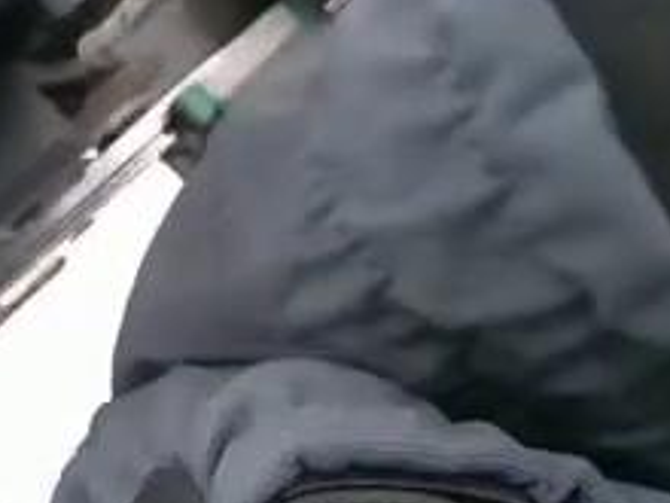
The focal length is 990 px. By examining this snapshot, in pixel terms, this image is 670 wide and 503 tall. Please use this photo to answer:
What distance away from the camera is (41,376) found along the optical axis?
1.607ft

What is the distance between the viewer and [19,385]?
0.497 meters

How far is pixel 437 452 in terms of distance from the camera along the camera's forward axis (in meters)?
0.097

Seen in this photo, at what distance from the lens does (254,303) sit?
0.373 ft

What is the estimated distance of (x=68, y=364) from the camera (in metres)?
0.480

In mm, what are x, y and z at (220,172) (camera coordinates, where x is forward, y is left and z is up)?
(116, 14, 9)

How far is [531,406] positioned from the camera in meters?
0.118

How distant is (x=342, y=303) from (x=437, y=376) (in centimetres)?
1.3

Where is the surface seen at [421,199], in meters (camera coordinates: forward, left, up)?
(0.110, -0.008, 0.005)

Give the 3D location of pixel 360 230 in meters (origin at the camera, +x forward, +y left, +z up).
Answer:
(0.111, -0.002, 0.002)

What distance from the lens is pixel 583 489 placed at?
103 mm

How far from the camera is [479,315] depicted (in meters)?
0.112

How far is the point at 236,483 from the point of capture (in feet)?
0.300
